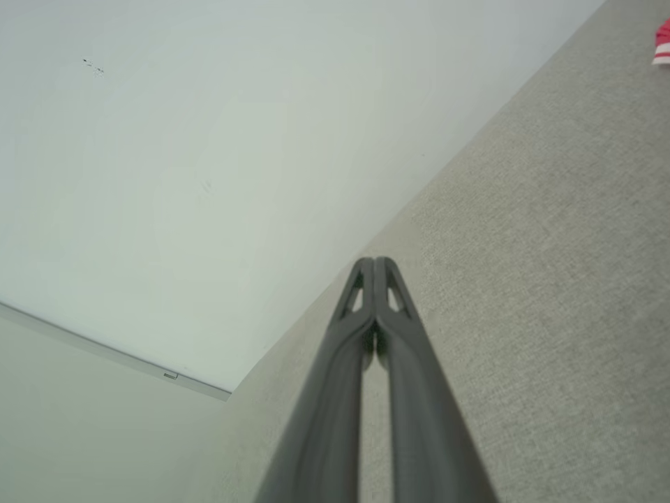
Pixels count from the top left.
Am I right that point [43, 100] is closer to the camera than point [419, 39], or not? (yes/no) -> no
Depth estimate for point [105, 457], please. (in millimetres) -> 900 mm
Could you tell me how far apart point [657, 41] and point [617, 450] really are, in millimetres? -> 257 mm
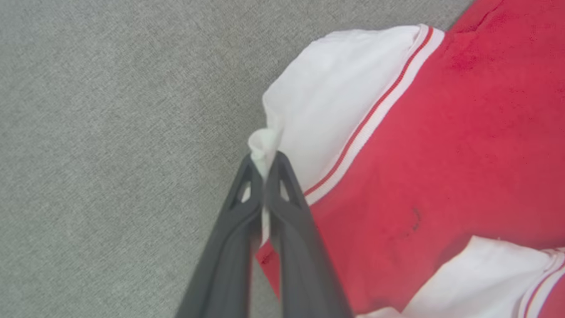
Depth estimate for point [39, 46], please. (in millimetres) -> 207 mm
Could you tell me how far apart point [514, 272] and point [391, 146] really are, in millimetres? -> 107 mm
